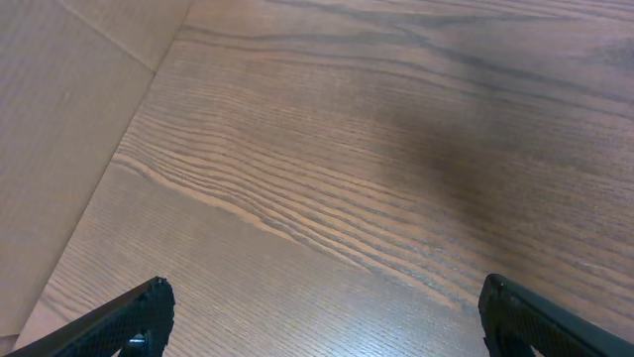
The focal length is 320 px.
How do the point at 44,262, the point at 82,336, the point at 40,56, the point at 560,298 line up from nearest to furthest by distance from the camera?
1. the point at 82,336
2. the point at 560,298
3. the point at 40,56
4. the point at 44,262

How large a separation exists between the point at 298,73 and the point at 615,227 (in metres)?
0.331

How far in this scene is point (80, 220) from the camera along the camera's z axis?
16.45 inches

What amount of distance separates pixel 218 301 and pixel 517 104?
0.348m

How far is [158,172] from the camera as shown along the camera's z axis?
0.403 meters

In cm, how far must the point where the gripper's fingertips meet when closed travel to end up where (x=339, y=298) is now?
21.3

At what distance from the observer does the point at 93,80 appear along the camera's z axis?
388 millimetres

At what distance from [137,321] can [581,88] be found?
365 mm

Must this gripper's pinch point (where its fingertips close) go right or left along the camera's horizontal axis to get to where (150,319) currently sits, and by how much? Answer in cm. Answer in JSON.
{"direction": "left", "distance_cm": 4.3}

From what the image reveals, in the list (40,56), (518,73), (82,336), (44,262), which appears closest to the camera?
(82,336)

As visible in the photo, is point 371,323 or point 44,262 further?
point 44,262

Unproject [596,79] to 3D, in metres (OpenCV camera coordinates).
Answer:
(0.247, -0.088, 0.283)

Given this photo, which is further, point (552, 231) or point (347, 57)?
point (347, 57)

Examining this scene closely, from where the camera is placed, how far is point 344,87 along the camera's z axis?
358mm

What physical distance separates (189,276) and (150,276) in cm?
5.4

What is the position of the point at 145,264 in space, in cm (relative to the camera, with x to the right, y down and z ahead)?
(-20.0, 9.8, 36.8)

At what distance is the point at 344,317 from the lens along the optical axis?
28.7cm

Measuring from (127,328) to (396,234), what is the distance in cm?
25.0

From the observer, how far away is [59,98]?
363 mm

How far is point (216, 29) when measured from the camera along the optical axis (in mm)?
450

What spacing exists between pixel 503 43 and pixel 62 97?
48.3 cm

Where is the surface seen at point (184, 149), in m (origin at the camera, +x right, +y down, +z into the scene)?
(-0.168, -0.038, 0.401)

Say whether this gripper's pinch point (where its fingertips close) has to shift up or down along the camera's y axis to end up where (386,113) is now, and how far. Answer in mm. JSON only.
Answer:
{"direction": "up", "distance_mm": 102}

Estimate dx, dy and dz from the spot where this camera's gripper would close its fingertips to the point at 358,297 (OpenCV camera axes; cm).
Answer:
(3.6, 7.2, 19.4)

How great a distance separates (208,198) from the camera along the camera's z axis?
369mm

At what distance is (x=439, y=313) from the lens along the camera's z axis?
266mm

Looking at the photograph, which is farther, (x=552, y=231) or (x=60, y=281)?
(x=60, y=281)
